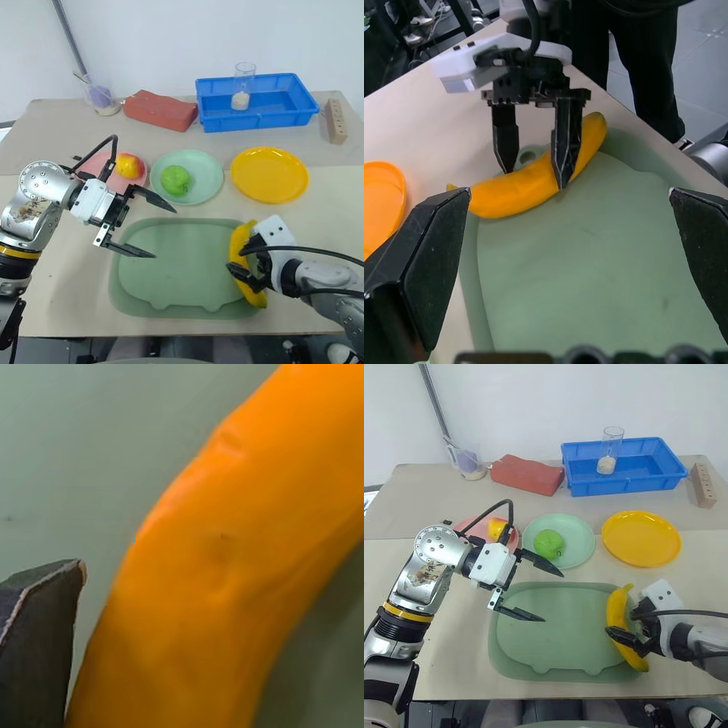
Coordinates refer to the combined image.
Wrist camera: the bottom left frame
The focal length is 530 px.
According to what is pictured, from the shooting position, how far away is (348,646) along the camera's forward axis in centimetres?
10.7

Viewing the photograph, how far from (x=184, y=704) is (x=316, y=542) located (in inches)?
1.35

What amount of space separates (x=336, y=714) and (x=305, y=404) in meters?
0.061

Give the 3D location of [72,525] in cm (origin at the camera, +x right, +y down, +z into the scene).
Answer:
(-2.6, -0.5, 12.8)

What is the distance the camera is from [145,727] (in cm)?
8.4

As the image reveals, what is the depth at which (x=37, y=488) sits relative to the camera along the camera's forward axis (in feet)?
0.436

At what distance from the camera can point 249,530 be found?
8.5 cm

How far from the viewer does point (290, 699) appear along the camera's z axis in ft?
0.353

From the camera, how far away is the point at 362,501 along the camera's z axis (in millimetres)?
92

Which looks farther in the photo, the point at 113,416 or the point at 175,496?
the point at 113,416

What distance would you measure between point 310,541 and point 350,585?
28 mm

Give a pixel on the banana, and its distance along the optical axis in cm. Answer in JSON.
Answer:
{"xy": [288, 533], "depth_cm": 8.6}

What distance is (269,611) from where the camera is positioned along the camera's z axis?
0.287ft

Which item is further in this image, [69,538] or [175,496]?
[69,538]

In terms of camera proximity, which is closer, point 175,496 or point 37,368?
point 175,496

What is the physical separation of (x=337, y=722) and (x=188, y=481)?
0.057 m

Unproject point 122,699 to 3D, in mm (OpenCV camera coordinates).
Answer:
(-9, 24, 85)

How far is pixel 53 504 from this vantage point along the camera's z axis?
13.1 centimetres
